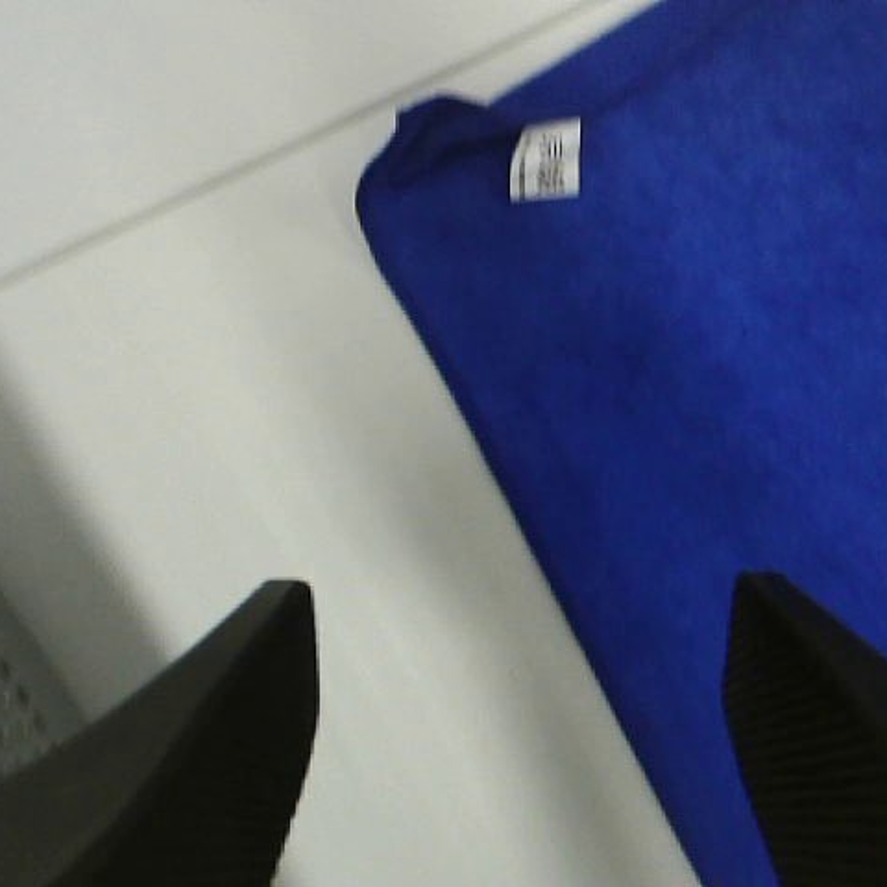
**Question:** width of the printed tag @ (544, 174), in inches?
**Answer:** roughly 0.9 inches

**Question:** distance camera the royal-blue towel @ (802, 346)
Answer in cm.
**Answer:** roughly 33.0 centimeters

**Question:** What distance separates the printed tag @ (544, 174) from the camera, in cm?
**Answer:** roughly 33.8 centimeters

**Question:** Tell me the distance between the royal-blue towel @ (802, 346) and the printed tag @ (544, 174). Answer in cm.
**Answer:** roughly 11.3 centimeters

